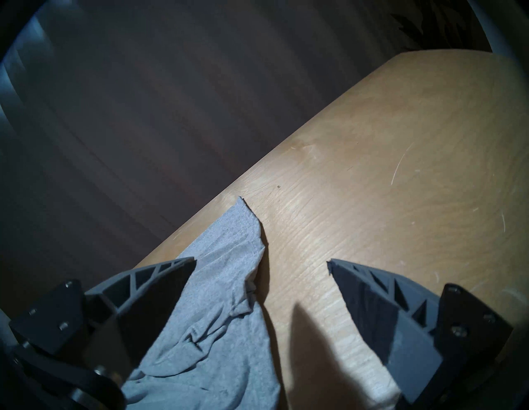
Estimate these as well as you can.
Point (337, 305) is 0 in above the table.
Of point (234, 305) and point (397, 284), point (234, 305) is lower.
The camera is 5 in above the table.
